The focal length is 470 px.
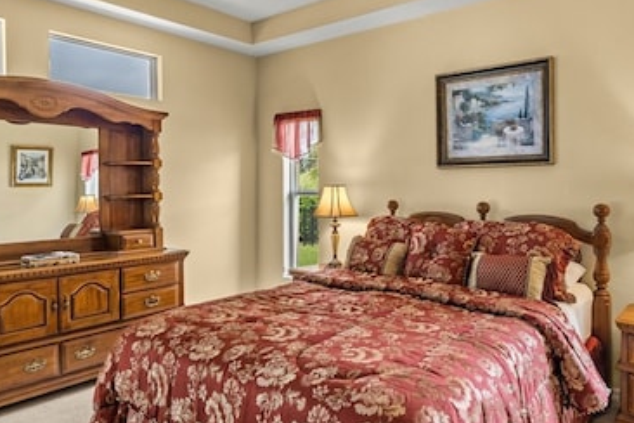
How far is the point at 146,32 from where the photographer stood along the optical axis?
4375mm

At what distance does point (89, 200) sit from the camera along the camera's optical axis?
4067 mm

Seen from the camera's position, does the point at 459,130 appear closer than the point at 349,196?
Yes

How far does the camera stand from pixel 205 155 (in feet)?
16.0

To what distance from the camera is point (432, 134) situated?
3825 mm

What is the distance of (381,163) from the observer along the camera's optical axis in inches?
165

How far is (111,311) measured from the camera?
3.74m

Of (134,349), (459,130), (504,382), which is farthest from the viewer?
(459,130)

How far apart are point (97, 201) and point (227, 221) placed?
1.30m

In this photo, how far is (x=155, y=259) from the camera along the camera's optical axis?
3.95 meters

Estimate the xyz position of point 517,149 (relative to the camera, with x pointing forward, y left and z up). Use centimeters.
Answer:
(332, -149, 46)

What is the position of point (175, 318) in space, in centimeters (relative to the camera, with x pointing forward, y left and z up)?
(239, 65, -50)

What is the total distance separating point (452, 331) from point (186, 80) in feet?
12.0

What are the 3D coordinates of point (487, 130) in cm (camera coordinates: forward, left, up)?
(347, -132, 62)

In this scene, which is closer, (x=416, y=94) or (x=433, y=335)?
(x=433, y=335)

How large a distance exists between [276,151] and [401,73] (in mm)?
1604

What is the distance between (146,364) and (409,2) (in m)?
3.02

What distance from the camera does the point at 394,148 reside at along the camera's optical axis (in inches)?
161

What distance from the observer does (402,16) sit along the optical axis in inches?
152

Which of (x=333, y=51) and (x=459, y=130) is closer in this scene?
(x=459, y=130)

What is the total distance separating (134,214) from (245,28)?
6.83 ft

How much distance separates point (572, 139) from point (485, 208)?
0.78 metres

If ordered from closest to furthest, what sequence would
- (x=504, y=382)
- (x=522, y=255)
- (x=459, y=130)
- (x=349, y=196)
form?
(x=504, y=382), (x=522, y=255), (x=459, y=130), (x=349, y=196)
